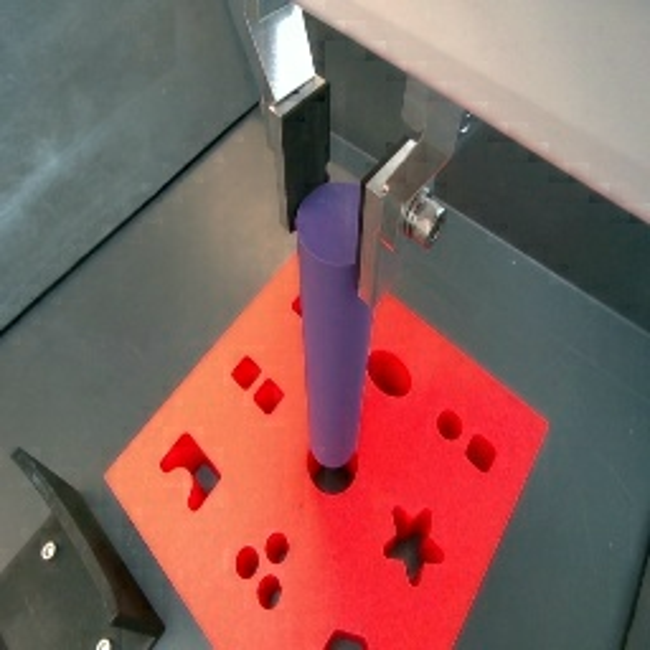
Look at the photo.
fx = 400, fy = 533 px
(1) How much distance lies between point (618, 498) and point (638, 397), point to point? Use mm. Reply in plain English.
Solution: Somewhere around 78 millimetres.
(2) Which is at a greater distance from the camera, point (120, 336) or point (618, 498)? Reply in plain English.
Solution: Probably point (120, 336).
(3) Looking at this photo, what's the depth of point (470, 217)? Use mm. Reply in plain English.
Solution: 434 millimetres or so.
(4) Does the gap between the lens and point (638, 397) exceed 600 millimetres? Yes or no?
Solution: No
